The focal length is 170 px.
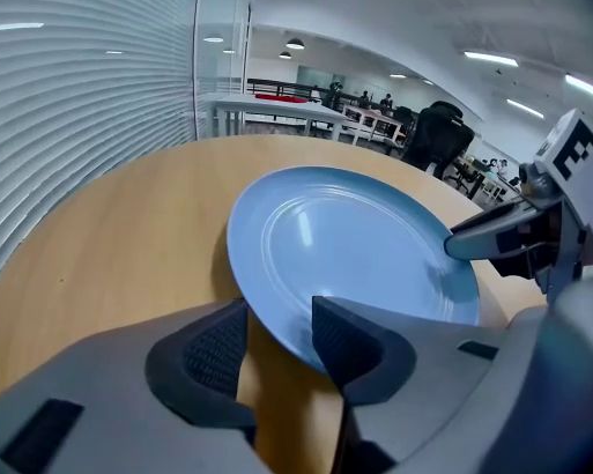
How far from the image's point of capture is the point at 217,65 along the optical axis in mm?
827

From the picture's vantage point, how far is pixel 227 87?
1.24 meters

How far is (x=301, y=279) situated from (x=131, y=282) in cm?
16.1

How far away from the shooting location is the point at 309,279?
5.37 inches

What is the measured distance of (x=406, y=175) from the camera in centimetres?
41.0

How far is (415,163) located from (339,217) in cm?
154.7

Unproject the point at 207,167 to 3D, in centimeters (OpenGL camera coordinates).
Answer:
(-16.4, 12.7, -28.0)

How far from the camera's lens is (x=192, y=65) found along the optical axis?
495 mm

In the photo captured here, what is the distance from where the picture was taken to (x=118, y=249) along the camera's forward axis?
5.58 inches

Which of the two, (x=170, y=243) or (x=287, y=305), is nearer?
(x=287, y=305)

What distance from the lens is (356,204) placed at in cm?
25.2

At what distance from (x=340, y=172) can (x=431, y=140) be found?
5.005 feet

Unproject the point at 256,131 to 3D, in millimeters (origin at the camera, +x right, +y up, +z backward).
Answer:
(-822, 2202, -3159)

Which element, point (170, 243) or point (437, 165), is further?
point (437, 165)

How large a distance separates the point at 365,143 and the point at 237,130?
3.41 m

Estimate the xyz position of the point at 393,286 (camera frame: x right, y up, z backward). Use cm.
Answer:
(8.7, -4.5, -14.8)

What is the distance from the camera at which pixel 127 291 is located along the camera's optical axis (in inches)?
4.70

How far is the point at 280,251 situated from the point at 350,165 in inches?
12.86

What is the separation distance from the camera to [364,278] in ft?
0.48

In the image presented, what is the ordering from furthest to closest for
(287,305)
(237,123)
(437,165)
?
(237,123) > (437,165) > (287,305)

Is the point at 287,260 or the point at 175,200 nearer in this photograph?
the point at 287,260

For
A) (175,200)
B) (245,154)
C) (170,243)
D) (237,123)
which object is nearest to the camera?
(170,243)

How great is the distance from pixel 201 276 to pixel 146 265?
0.06 metres
